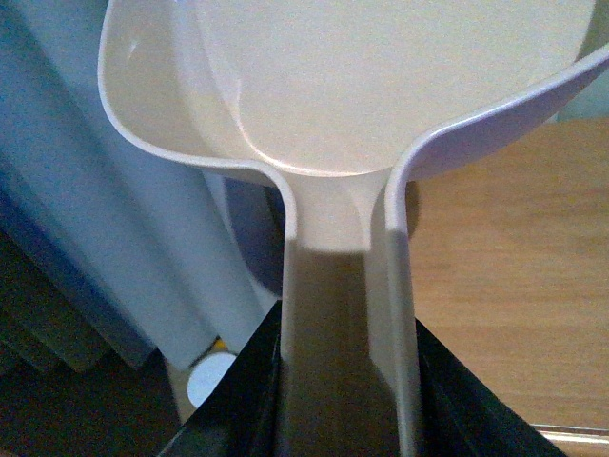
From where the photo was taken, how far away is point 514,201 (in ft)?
1.34

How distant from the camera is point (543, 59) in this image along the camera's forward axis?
147mm

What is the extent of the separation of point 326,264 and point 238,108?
0.14 m

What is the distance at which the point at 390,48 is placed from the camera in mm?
175

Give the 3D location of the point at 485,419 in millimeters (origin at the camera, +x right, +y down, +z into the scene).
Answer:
(30, 30, 61)

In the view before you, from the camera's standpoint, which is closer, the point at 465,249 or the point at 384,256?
the point at 384,256

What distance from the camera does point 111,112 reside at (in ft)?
0.47

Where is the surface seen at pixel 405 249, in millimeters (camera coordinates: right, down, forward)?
(22, 4, 81)

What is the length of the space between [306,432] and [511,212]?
1.290 feet

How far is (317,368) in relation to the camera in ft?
0.27

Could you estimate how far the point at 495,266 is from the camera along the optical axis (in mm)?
350

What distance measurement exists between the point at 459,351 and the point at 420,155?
0.26m

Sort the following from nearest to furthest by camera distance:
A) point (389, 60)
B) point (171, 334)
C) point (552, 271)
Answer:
point (389, 60) < point (552, 271) < point (171, 334)

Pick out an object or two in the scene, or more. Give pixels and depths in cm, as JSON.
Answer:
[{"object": "pink dustpan", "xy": [381, 86], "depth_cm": 17.4}, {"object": "wooden nightstand", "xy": [514, 268], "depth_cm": 34.5}]

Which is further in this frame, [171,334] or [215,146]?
[171,334]

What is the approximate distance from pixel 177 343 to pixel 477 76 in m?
0.69

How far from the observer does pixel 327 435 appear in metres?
0.08

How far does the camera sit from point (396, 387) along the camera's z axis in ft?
0.23
